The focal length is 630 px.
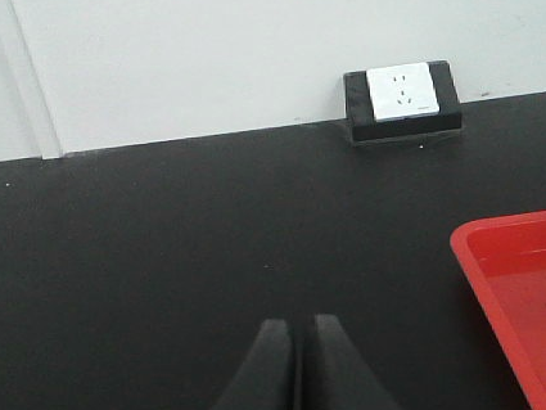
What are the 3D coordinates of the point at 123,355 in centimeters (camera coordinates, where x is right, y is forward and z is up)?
(-12.3, 53.2, -12.4)

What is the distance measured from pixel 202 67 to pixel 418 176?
0.342 metres

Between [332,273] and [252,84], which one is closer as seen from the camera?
[332,273]

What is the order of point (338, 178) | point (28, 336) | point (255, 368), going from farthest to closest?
point (338, 178)
point (28, 336)
point (255, 368)

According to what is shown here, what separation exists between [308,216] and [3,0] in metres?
0.493

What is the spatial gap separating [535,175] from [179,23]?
1.602 ft

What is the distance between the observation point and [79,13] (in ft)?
2.752

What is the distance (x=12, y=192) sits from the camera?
2.759 ft

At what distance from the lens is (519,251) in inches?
22.18

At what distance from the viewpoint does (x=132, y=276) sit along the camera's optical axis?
631 mm

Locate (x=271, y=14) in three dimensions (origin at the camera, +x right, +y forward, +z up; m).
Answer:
(-0.001, 0.840, 0.252)

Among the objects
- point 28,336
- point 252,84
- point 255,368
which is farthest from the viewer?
point 252,84

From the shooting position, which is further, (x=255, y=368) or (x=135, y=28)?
(x=135, y=28)

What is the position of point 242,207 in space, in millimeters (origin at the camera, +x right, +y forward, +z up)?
(-35, 722, -3)

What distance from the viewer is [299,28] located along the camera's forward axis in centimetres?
84.9

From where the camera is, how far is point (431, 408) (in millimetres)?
433

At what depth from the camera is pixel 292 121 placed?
0.914 metres

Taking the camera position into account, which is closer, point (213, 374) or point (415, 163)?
point (213, 374)

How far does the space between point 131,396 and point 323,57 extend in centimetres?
54.5

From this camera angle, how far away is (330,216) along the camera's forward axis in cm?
67.7

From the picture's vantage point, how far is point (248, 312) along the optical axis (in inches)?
21.88

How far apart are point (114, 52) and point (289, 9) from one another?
24.2cm

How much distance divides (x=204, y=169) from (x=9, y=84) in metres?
0.300
